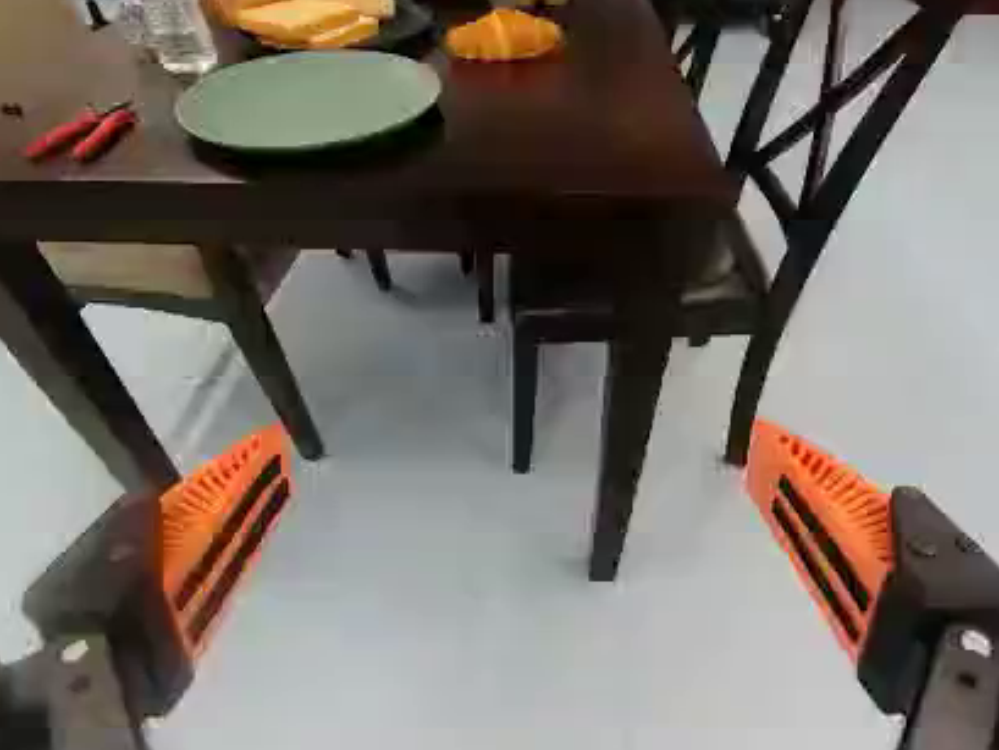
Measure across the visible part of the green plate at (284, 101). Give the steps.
Actual span ≈ 23.8 cm
Edge pixels: (179, 101), (435, 101)
Span in the image = 435 - 179 = 256 px
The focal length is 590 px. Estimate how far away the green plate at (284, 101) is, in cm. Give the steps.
Depth = focal length · actual span / span in the image = 590 · 23.8 / 256 = 54.9 cm
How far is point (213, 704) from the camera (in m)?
0.762
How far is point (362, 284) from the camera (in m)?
1.471
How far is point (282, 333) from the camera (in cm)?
133.9
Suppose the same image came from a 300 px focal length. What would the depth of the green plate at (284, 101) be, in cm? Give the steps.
Depth = focal length · actual span / span in the image = 300 · 23.8 / 256 = 27.9 cm
